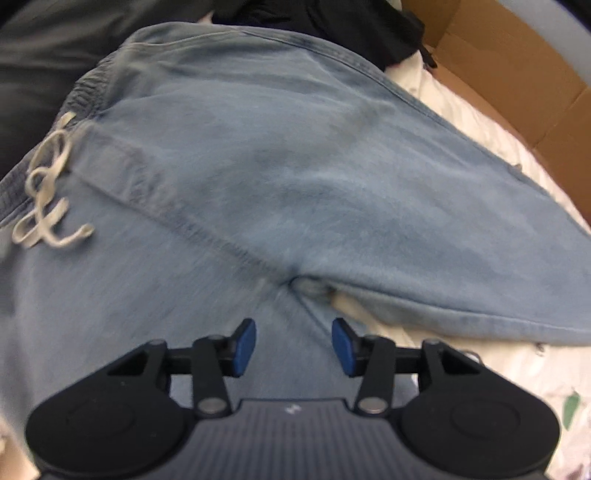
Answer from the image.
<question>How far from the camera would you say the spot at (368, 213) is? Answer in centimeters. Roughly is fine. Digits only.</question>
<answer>21</answer>
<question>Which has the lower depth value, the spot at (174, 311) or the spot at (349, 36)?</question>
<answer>spot at (174, 311)</answer>
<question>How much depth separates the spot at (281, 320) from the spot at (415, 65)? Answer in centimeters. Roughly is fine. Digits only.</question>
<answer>13</answer>
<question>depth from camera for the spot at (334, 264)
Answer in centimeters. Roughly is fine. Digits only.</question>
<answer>18</answer>
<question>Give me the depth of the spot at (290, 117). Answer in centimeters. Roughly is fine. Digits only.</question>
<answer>23</answer>
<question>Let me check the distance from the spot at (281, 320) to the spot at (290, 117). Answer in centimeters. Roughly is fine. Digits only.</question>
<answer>17</answer>
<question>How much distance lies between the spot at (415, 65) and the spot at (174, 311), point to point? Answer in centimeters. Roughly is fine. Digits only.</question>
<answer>42</answer>
